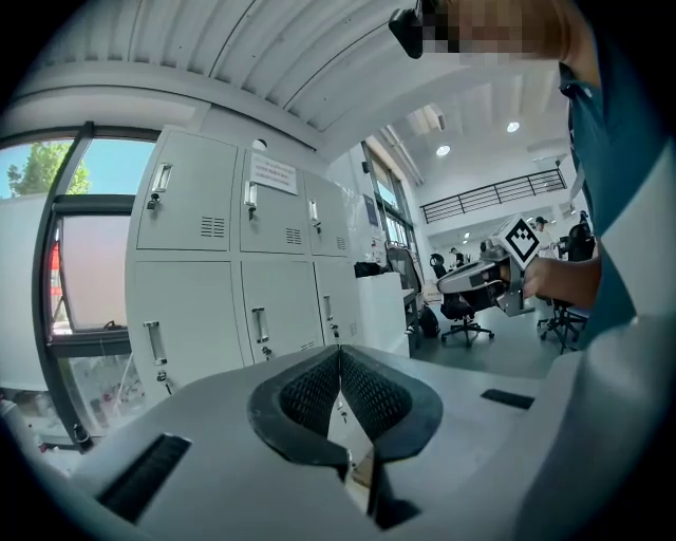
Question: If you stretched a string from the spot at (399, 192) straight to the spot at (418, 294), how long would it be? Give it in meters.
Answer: About 4.38 m.

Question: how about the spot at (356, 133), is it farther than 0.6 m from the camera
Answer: Yes.

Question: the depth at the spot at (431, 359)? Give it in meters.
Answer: About 1.52 m.

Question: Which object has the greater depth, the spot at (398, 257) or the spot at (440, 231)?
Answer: The spot at (440, 231).

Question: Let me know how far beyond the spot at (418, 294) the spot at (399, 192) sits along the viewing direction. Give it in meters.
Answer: About 2.89 m.

